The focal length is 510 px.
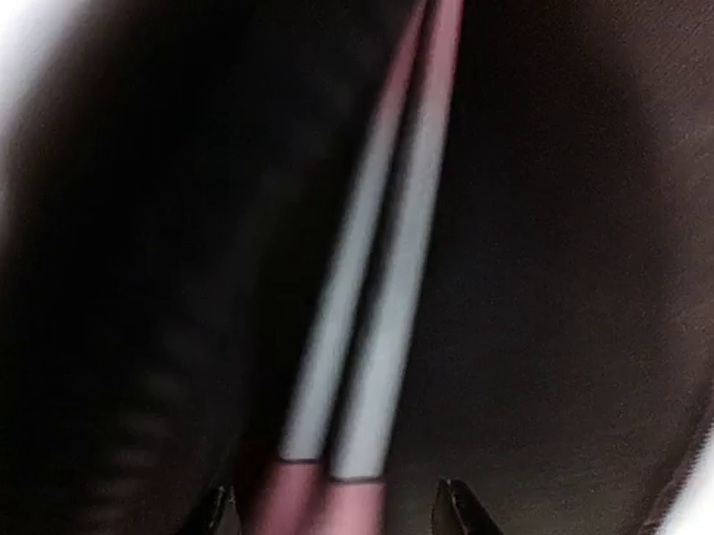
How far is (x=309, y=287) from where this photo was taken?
0.179 m

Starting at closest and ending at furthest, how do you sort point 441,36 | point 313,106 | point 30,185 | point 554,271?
1. point 554,271
2. point 441,36
3. point 313,106
4. point 30,185

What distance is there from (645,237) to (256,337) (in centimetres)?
13.9

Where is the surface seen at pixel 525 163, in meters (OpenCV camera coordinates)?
(0.052, -0.031, 0.147)

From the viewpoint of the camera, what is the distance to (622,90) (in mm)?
132

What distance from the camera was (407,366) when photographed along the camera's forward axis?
0.162 meters

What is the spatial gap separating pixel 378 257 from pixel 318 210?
29 mm

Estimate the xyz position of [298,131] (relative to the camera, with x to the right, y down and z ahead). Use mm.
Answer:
(-22, -52, 186)

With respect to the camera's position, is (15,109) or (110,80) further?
(15,109)

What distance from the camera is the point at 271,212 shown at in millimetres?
189

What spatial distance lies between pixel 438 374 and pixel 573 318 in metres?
0.046

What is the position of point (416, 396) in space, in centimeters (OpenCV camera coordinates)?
(1.9, 4.1, 15.9)

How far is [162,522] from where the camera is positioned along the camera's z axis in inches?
8.04

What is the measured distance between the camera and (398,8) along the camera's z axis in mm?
169

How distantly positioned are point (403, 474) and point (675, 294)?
101 millimetres

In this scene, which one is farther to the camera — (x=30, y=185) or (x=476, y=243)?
(x=30, y=185)

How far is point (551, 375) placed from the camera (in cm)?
13.7

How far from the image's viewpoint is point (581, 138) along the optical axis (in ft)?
0.455

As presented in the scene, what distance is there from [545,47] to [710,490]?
14.5 centimetres

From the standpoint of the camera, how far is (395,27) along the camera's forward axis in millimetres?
169

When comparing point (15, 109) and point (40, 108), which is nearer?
point (40, 108)

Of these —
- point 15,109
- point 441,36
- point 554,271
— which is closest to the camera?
point 554,271

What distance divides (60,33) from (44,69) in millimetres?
30
